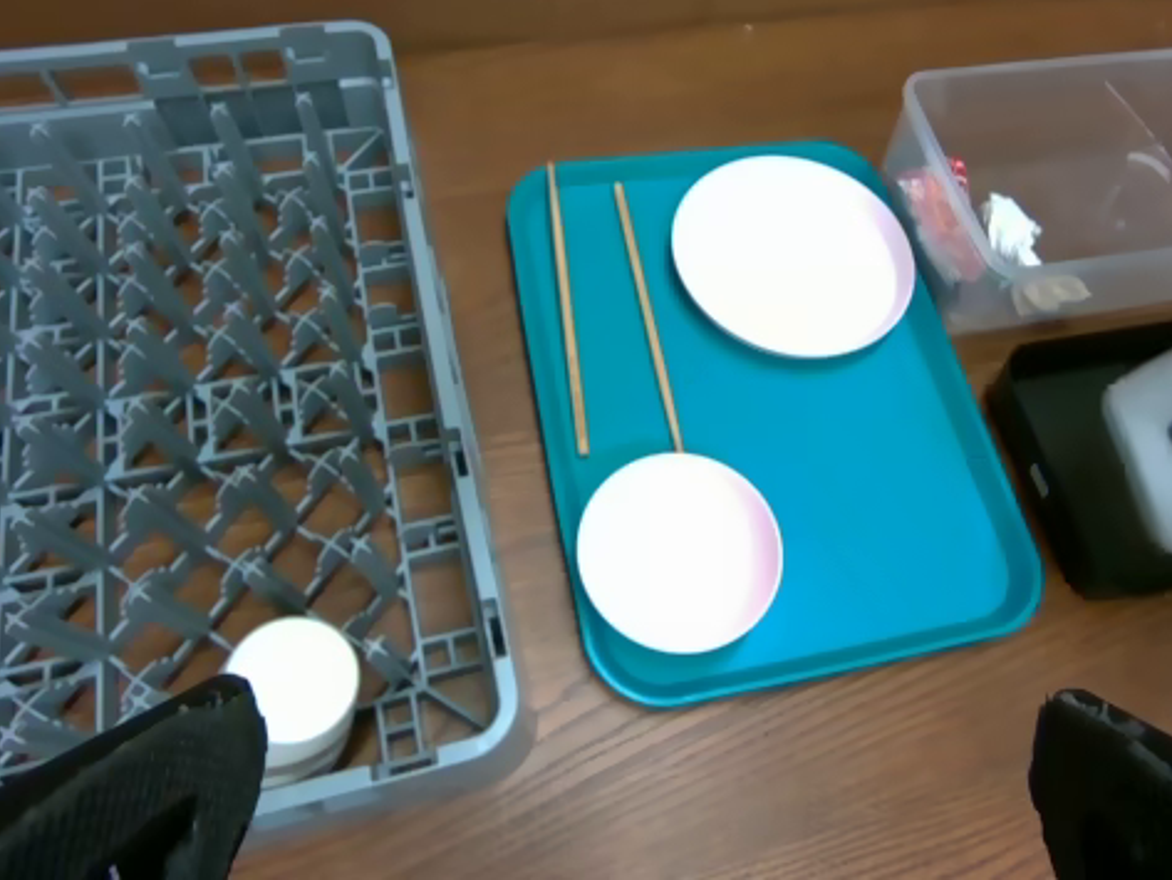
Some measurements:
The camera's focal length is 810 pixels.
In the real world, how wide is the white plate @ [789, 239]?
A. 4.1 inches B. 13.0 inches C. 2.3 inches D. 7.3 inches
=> D.
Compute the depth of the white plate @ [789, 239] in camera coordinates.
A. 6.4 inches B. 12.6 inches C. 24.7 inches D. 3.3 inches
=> C.
